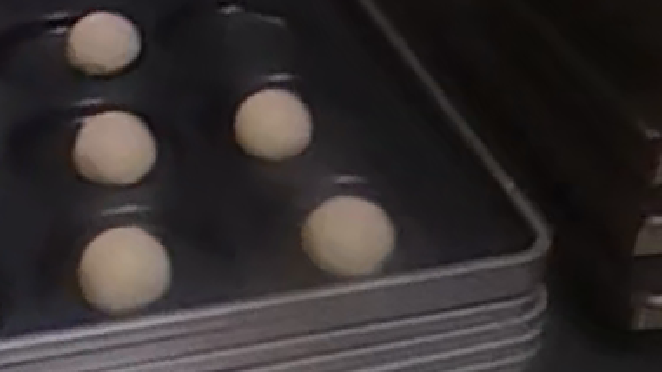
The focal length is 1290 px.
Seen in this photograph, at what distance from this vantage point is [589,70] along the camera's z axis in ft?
2.586

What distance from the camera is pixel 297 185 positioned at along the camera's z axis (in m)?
0.730

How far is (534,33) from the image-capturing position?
2.823 ft

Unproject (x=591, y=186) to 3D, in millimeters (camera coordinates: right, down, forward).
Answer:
(156, 0, 804)

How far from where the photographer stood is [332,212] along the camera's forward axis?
2.279 ft

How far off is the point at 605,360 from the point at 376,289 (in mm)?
304

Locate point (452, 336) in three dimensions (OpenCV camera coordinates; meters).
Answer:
(0.060, 0.075, 0.655)

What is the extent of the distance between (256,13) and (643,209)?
0.959 feet

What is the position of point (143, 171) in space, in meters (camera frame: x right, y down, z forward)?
(-0.108, -0.008, 0.740)

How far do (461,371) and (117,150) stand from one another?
0.762ft

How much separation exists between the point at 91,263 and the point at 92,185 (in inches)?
3.78

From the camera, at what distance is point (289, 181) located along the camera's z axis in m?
0.732

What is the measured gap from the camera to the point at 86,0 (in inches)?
36.03

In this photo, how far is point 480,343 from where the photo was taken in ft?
2.182

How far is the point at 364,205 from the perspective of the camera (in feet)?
2.267

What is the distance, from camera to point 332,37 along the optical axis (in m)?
0.845

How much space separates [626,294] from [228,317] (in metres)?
0.323

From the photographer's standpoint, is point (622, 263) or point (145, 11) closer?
point (622, 263)

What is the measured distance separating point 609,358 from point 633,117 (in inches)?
7.35
